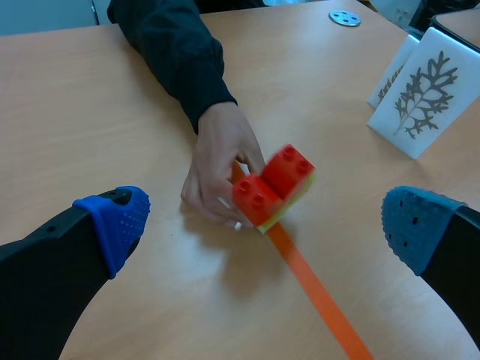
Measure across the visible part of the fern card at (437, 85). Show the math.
True size: about 14.6 cm
Edges: (396, 145), (464, 46)
Size in pixels = sqrt((464 - 396)^2 + (145 - 46)^2) = 120 px
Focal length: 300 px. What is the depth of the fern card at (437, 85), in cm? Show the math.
Depth = focal length * true size / size in pixels = 300 * 14.6 / 120 = 36.5 cm
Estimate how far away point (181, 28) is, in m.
0.38
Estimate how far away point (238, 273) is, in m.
0.29
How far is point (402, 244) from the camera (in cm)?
10.1
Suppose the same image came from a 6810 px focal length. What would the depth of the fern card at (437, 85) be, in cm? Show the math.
Depth = focal length * true size / size in pixels = 6810 * 14.6 / 120 = 828.5 cm
